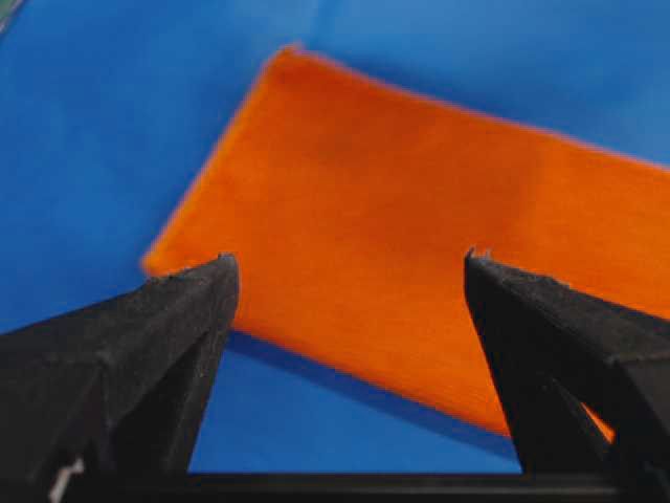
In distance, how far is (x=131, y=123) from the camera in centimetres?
33.8

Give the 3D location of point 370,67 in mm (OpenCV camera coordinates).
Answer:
(25, -96, 355)

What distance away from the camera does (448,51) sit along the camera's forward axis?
36.1 cm

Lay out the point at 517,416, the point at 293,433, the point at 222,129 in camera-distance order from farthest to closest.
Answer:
the point at 222,129 → the point at 293,433 → the point at 517,416

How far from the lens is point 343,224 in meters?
0.309

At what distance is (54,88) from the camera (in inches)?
13.75

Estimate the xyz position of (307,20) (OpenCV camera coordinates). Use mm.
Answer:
(-9, -127, 372)

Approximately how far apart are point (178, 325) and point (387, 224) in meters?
0.212

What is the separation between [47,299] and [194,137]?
0.105 m

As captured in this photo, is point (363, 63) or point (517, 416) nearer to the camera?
point (517, 416)

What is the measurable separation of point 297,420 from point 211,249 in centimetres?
8.7

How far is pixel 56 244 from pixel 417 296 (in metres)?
0.166

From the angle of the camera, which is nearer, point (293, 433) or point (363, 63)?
point (293, 433)

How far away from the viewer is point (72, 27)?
37.0cm

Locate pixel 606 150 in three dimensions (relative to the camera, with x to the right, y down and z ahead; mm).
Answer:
(141, -48, 329)

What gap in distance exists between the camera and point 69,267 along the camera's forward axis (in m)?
0.299

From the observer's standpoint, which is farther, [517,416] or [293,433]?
[293,433]

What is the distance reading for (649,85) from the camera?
34.9cm

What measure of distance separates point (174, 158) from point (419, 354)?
15.2 cm

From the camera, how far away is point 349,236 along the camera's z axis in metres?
0.306

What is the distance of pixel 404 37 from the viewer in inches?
14.43

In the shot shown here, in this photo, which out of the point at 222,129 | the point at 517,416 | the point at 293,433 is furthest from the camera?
the point at 222,129

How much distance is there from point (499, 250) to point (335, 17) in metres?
0.166
